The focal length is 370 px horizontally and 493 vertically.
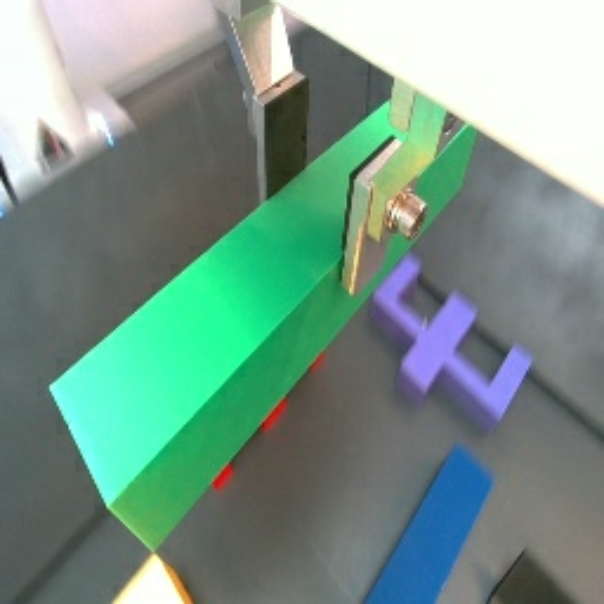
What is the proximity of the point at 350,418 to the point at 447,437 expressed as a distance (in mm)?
96

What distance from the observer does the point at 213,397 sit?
123mm

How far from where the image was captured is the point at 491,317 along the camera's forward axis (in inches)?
16.22

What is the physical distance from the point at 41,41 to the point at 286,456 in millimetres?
390

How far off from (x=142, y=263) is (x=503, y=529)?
14.67 inches

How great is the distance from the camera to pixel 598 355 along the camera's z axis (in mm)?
358

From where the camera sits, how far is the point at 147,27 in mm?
730

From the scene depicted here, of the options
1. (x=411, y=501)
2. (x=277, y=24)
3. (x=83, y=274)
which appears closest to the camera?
(x=277, y=24)

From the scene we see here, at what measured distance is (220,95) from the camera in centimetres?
37.5

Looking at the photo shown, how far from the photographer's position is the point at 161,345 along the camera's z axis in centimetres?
13.1

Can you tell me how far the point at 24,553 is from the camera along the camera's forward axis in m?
0.297

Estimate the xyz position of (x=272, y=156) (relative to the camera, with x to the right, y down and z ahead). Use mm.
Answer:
(-10, -48, 161)

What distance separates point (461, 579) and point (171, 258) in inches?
13.19

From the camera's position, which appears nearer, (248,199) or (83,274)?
(83,274)

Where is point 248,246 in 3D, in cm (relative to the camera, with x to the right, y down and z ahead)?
(-1.9, -1.8, 15.5)

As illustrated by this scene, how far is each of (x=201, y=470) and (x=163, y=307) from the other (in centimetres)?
4.8

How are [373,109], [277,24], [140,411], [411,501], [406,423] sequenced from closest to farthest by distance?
[140,411] → [277,24] → [411,501] → [406,423] → [373,109]

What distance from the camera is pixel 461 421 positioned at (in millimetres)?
372

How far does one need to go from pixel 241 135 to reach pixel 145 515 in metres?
0.328

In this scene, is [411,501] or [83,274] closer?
[83,274]

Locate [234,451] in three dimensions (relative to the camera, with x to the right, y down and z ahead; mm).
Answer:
(-25, 46, 153)

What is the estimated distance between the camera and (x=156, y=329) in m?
0.135

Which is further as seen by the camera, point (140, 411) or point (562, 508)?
point (562, 508)
